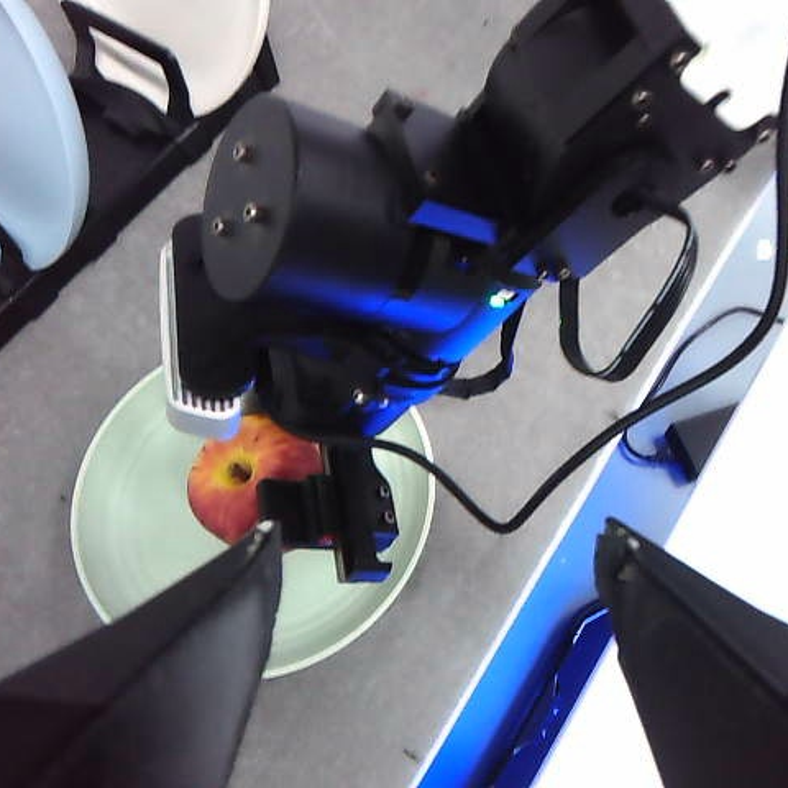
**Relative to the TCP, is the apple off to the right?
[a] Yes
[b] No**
[b] No

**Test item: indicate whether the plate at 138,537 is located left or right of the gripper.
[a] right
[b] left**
[b] left

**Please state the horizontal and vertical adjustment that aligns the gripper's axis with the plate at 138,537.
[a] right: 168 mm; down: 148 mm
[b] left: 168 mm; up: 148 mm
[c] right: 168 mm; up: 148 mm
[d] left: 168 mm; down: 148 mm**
[d] left: 168 mm; down: 148 mm

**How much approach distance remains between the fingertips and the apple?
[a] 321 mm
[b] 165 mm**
[b] 165 mm

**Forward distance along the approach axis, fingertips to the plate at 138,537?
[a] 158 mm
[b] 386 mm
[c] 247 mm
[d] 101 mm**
[c] 247 mm

